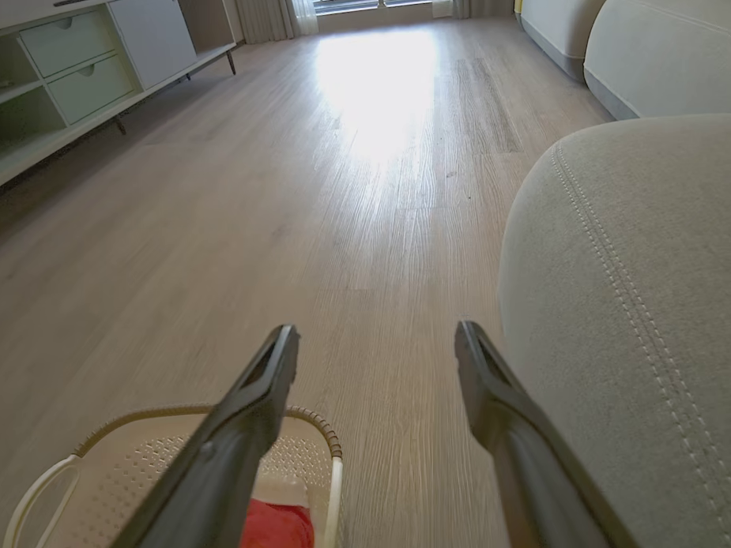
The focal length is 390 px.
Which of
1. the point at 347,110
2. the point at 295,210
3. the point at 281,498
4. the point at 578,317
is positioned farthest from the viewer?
the point at 347,110

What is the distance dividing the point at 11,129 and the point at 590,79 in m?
1.927

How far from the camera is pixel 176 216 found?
109.1 cm

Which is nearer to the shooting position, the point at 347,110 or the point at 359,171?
the point at 359,171

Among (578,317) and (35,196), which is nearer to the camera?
(578,317)

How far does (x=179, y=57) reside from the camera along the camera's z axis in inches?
68.81

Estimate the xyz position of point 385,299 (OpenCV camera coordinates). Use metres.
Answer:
(0.037, 0.049, 0.740)

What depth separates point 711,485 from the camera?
0.159 m

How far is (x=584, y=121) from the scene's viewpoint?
120.7 centimetres

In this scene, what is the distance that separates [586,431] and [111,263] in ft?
3.459

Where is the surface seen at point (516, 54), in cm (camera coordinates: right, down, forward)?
(74.1, -107.6, 189.2)

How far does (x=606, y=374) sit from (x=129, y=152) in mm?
1781

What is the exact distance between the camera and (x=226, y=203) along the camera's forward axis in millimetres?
1112

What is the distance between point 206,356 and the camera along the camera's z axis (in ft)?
2.268

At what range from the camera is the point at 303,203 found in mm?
1054

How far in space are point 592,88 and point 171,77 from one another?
1678 mm

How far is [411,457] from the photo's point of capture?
20.21 inches

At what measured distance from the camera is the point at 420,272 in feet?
2.579

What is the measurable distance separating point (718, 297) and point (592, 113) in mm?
1287

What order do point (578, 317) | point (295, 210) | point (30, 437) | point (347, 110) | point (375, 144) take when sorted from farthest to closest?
point (347, 110), point (375, 144), point (295, 210), point (30, 437), point (578, 317)

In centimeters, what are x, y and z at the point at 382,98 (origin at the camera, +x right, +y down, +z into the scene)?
(7.4, -74.1, 165.0)

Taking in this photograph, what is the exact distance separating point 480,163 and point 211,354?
85.1 cm
